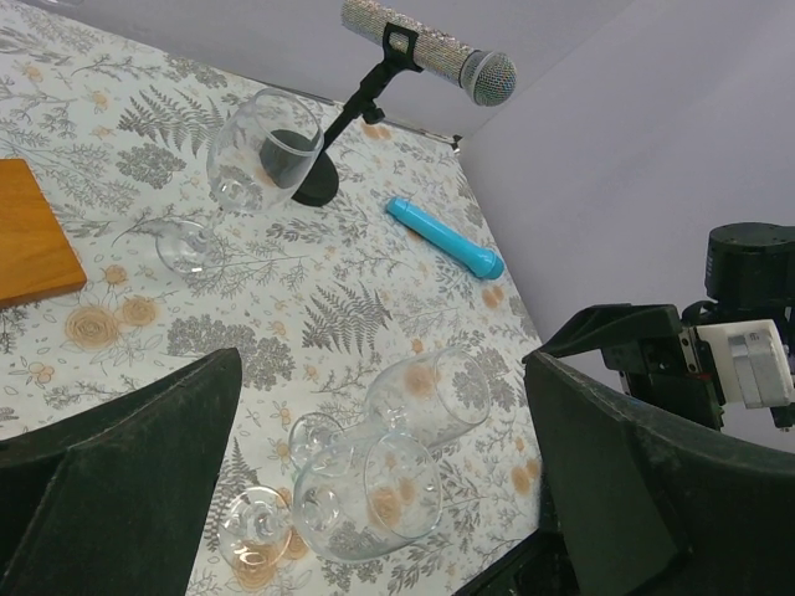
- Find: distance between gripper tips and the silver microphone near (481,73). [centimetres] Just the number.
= 39.6
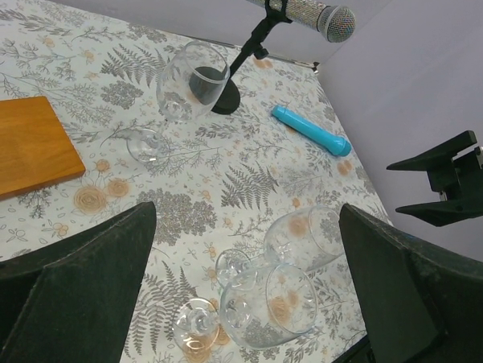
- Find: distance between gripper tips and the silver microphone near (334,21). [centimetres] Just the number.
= 39.5
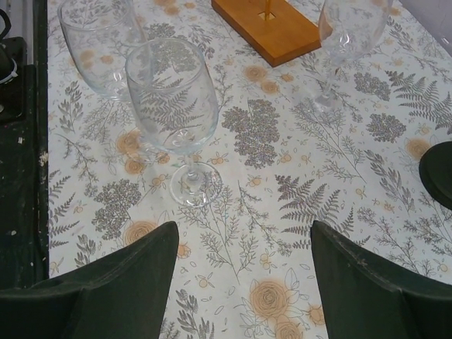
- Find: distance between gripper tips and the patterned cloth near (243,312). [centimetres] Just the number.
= 22.0
